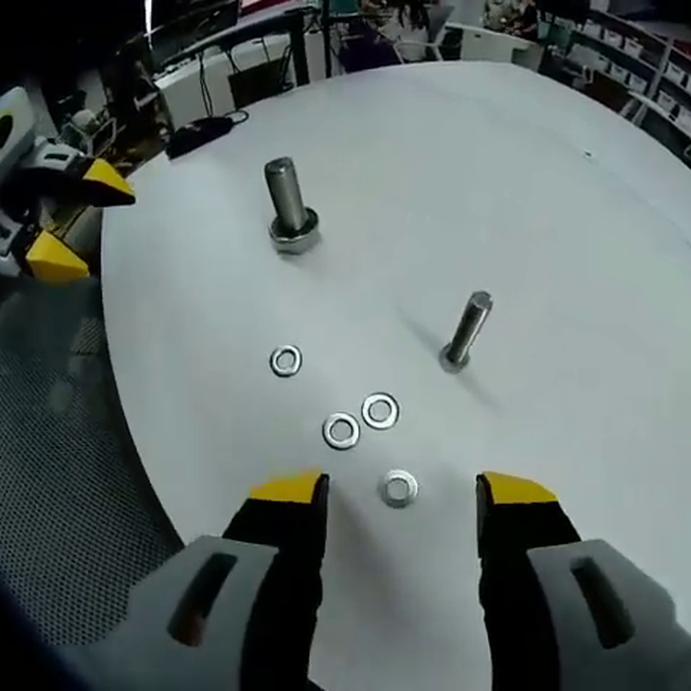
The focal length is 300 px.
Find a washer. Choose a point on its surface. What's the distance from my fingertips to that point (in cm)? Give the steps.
Where the fingertips would meet: pixel (414, 467), depth ~ 12.8 cm
Washer: pixel (380, 396), depth ~ 15.9 cm
Forward = object depth - fingertip depth = 15.9 - 12.8 = 3.1 cm
Right of the fingertips ~ -1.6 cm
Down from the fingertips ~ -2.7 cm
Straight-line distance = sqrt(forward**2 + right**2 + down**2) = sqrt(3.1**2 + (-1.6)**2 + (-2.7)**2) = 4.4 cm
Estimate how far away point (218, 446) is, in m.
0.144
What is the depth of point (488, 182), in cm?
24.7
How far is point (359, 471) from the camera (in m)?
0.142
